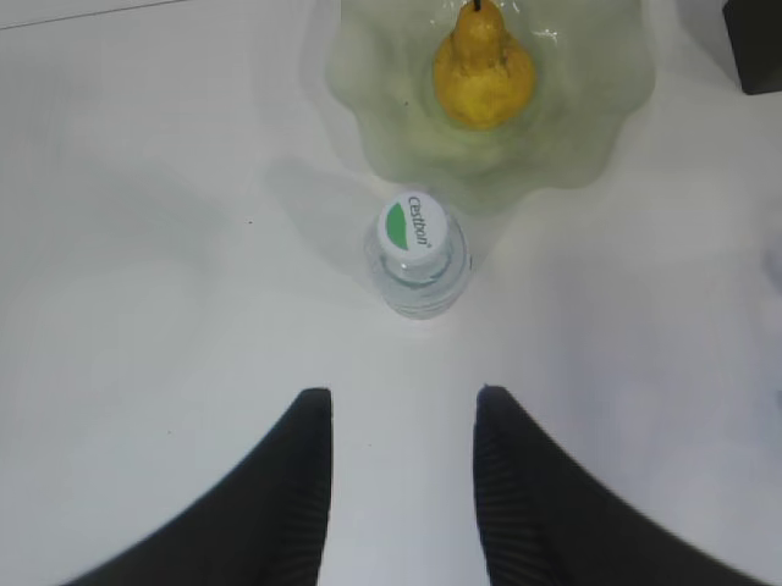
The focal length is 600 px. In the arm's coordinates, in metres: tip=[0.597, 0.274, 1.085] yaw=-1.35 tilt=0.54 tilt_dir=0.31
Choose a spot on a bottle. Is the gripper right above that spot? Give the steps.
Bottle: at (416, 250)
Spot straight below the gripper: (420, 393)
Gap right in the picture ≈ 0.000 m
Gap up in the picture ≈ 0.065 m
Picture right, in the arm's axes = (cos(yaw), sin(yaw)) = (cos(-1.35), sin(-1.35)) = (0.219, -0.976)
Picture up, in the arm's axes = (-sin(yaw), cos(yaw)) = (0.976, 0.219)
Move = gap right × picture right + gap up × picture up = 0.000 × (0.219, -0.976) + 0.065 × (0.976, 0.219) = (0.063, 0.014) m
Target = tip + move = (0.597, 0.274) + (0.063, 0.014) = (0.660, 0.288) m
Length of the move = √(0.063² + 0.014²) = 0.065 m
Lined up (within 0.02 m)? 0.065 ≥ 0.02, so no
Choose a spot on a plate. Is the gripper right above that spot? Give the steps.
Plate: at (367, 110)
Spot straight below the gripper: (420, 393)
Gap right in the picture ≈ -0.038 m
Gap up in the picture ≈ 0.198 m
Picture right, in the arm's axes = (cos(yaw), sin(yaw)) = (cos(-1.35), sin(-1.35)) = (0.219, -0.976)
Picture up, in the arm's axes = (-sin(yaw), cos(yaw)) = (0.976, 0.219)
Move = gap right × picture right + gap up × picture up = -0.038 × (0.219, -0.976) + 0.198 × (0.976, 0.219) = (0.185, 0.080) m
Target = tip + move = (0.597, 0.274) + (0.185, 0.080) = (0.782, 0.354) m
Length of the move = √(0.185² + 0.080²) = 0.202 m
Lined up (within 0.02 m)? 0.202 ≥ 0.02, so no
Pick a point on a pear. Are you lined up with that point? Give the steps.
Pear: at (484, 79)
Spot straight below the gripper: (420, 393)
Gap right in the picture ≈ 0.043 m
Gap up in the picture ≈ 0.204 m
Picture right, in the arm's axes = (cos(yaw), sin(yaw)) = (cos(-1.35), sin(-1.35)) = (0.219, -0.976)
Picture up, in the arm's axes = (-sin(yaw), cos(yaw)) = (0.976, 0.219)
Move = gap right × picture right + gap up × picture up = 0.043 × (0.219, -0.976) + 0.204 × (0.976, 0.219) = (0.209, 0.003) m
Target = tip + move = (0.597, 0.274) + (0.209, 0.003) = (0.806, 0.277) m
Length of the move = √(0.209² + 0.003²) = 0.209 m
Lined up (within 0.02 m)? 0.209 ≥ 0.02, so no
